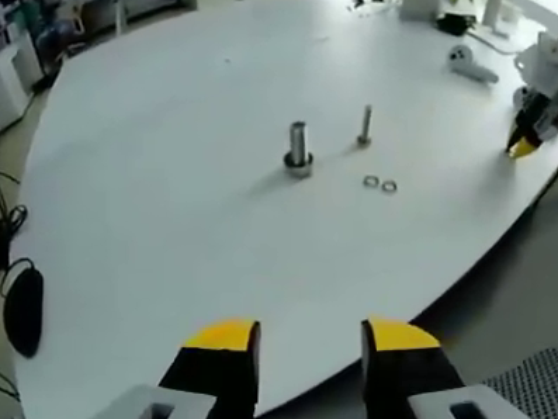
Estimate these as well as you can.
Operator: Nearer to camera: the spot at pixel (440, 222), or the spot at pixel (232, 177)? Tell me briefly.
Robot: That would be the spot at pixel (440, 222).
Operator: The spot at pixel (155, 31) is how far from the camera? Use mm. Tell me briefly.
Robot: Somewhere near 817 millimeters.
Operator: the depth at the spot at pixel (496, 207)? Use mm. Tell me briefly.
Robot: The spot at pixel (496, 207) sits about 306 millimeters away.
